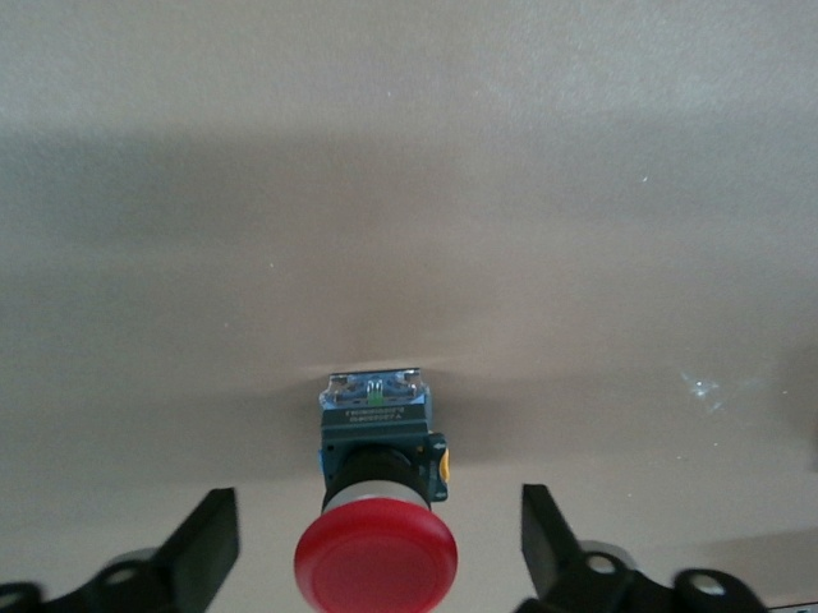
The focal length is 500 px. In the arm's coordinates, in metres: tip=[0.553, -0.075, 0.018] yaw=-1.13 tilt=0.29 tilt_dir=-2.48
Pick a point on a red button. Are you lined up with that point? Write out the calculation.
Red button: pixel (376, 558)
Going straight down, the gripper lands at: (381, 446)
Error right in the image: about -0.001 m
Error up in the image: about 0.024 m (measured in the arm's xy plane; from this camera angle, the point appears below the landing spot)
Image right, in the arm's axes = (cos(yaw), sin(yaw)) = (cos(-1.13), sin(-1.13)) = (0.427, -0.904)
Image up, in the arm's axes = (-sin(yaw), cos(yaw)) = (0.904, 0.427)
Move = error right * image right + error up * image up = -0.001 * (0.427, -0.904) + 0.024 * (0.904, 0.427) = (0.021, 0.011) m
New position = tip + move = (0.553, -0.075) + (0.021, 0.011) = (0.574, -0.064) m
Distance to move = sqrt(0.021^2 + 0.011^2) = 0.024 m
Lined up (within 0.02 m)? 0.024 >= 0.02, so no
